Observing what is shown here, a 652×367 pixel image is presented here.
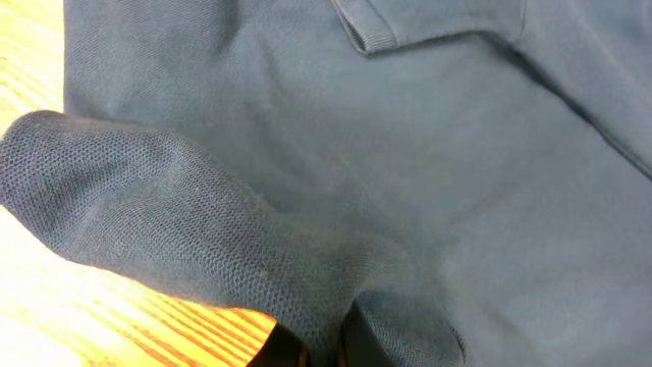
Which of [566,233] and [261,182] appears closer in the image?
[261,182]

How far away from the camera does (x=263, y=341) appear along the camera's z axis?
8.29 inches

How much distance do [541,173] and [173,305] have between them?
0.276m

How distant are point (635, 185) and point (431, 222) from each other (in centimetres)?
18.8

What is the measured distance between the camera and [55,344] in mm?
189

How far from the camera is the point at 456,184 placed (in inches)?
9.24

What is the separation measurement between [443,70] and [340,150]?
0.312ft

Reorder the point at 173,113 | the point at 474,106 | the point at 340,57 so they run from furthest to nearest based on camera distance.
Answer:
the point at 474,106, the point at 340,57, the point at 173,113

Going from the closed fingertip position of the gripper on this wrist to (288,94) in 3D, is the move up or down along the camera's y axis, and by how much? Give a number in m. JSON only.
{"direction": "up", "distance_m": 0.092}

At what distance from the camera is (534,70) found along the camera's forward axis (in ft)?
0.815

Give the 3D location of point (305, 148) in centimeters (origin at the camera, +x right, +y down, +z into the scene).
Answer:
(-1.4, -2.3, 21.3)

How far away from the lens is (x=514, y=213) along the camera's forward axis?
9.45 inches

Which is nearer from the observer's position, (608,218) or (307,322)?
(307,322)

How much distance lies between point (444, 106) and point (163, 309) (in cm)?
22.9

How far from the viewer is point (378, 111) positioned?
0.741 feet

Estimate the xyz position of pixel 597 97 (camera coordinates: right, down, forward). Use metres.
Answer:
(0.208, -0.067, 0.251)

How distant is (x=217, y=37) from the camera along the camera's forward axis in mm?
198

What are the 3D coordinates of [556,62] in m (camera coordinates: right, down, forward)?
(0.172, -0.091, 0.246)

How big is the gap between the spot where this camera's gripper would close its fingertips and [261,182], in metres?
0.119

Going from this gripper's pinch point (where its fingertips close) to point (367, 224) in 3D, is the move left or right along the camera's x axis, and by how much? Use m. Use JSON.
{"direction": "right", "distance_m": 0.026}

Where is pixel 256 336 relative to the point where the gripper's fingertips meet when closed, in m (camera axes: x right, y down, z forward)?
(-0.044, 0.063, 0.115)

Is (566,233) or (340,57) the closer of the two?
(340,57)

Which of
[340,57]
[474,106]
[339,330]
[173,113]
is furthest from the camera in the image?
[474,106]

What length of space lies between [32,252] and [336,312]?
20.1cm

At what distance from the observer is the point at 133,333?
0.197 m

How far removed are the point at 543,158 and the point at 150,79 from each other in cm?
28.1

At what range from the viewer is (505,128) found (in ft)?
0.815
